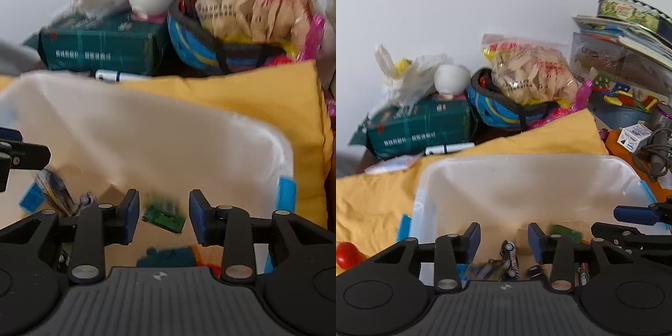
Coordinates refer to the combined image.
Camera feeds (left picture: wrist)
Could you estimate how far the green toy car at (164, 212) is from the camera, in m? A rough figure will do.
0.28
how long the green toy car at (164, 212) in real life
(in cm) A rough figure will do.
5
